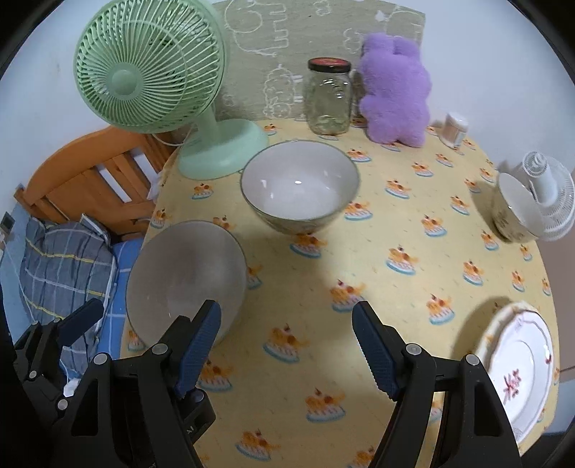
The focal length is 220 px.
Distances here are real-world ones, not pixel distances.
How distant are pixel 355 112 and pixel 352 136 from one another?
0.082 m

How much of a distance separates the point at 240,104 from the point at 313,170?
0.272 meters

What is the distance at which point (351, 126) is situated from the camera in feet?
1.260

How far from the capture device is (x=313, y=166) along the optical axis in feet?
0.859

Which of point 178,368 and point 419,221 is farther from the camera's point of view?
point 419,221

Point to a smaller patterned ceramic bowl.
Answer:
[514, 209]

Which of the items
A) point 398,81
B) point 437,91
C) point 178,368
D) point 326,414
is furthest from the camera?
point 437,91

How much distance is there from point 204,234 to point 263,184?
95 millimetres

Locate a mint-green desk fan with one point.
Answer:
(151, 76)

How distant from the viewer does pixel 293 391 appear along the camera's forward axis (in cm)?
18.3

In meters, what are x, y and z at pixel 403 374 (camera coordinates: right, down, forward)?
(0.044, 0.047, 0.064)

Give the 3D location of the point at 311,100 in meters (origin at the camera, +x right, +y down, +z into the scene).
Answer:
(0.045, -0.251, 0.320)

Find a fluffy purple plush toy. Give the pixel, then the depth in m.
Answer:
(394, 90), 0.267 m

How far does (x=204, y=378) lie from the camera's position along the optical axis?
192mm

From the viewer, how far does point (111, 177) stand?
1.611 ft

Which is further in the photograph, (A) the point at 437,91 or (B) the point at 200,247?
(A) the point at 437,91

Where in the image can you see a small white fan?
[550, 198]

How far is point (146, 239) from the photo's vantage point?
0.285 metres

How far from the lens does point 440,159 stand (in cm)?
32.6

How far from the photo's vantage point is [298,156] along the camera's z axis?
0.851 feet

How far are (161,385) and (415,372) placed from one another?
0.087 meters
